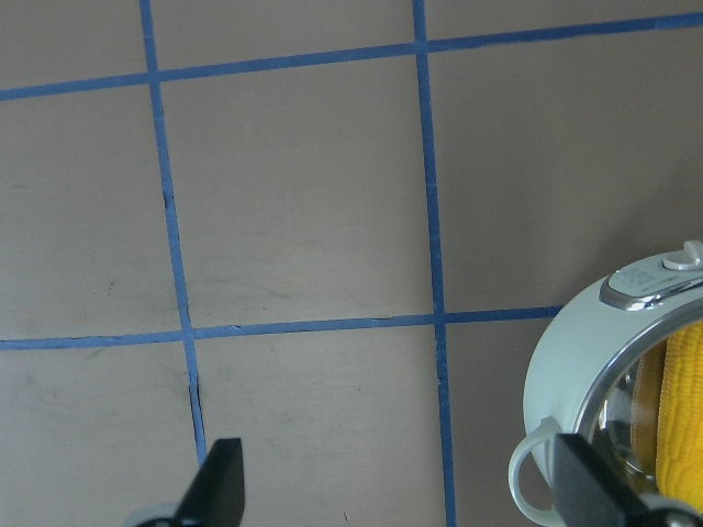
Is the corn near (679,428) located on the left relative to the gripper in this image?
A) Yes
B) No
B) No
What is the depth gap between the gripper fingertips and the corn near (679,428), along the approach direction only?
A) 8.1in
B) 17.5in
A) 8.1in
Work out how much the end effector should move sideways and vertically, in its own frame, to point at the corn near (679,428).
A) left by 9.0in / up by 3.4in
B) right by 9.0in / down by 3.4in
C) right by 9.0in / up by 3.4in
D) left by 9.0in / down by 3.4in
B) right by 9.0in / down by 3.4in
